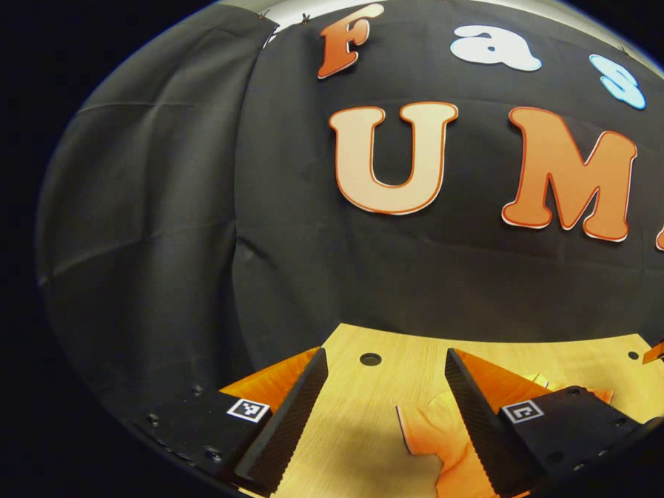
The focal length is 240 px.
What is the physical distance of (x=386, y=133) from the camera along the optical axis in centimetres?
51.5

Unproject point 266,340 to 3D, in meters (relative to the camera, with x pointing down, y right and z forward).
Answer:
(0.338, -0.235, 0.718)

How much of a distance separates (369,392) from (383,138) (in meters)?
0.676

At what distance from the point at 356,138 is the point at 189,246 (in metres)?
0.534

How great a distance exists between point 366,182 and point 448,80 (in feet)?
1.235

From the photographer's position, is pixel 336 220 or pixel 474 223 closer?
pixel 474 223

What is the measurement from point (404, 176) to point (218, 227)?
1.688 feet

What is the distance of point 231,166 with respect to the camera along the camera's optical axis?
1.972 feet

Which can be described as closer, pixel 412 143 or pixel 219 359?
pixel 412 143

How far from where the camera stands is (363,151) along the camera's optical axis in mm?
562

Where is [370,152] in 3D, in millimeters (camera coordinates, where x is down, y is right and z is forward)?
(-278, 86, 552)

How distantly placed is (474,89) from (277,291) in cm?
81.1

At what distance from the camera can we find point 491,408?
0.060m

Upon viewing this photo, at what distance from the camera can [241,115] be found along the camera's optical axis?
0.562 metres

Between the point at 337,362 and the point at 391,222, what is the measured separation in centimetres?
42.6

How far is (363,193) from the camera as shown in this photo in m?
0.593

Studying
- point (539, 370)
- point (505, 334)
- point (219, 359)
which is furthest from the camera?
point (219, 359)

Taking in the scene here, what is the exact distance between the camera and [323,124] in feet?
1.970

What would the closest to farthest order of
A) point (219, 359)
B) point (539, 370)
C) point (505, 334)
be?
point (539, 370) < point (505, 334) < point (219, 359)

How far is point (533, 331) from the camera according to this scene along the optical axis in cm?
46.0

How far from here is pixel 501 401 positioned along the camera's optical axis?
0.062 meters

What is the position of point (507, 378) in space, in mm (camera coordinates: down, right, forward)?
(77, 84, 78)

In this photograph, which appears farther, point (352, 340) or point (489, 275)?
point (352, 340)
